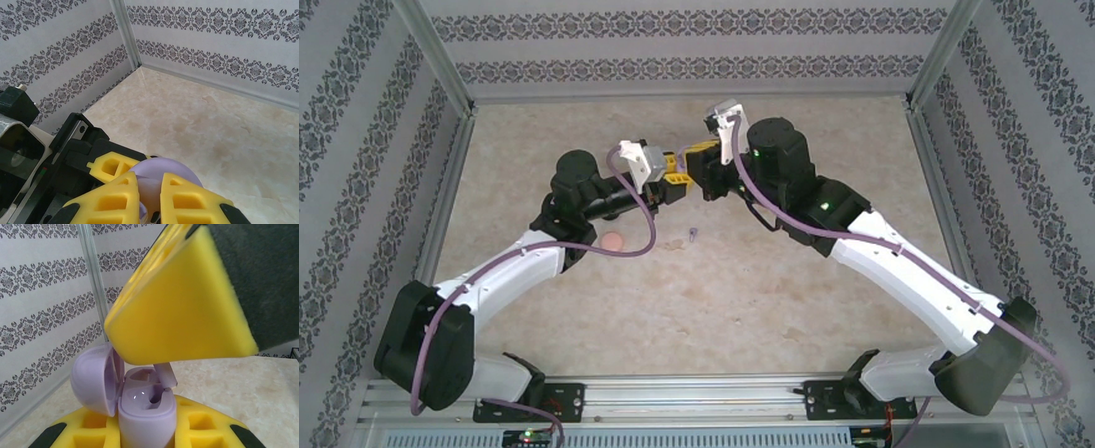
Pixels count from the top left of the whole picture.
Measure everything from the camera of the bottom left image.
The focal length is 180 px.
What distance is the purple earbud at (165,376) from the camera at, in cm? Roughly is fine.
It's 7 cm away.
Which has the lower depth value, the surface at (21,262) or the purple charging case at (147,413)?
The purple charging case at (147,413) is closer.
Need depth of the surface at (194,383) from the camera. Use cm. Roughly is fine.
Approximately 53 cm.
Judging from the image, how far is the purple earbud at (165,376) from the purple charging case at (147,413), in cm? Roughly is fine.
~2 cm
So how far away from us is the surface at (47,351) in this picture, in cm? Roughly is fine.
The surface at (47,351) sits about 59 cm away.
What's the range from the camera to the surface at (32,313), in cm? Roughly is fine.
It's 54 cm away.
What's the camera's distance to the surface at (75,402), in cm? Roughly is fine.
I'd say 52 cm.
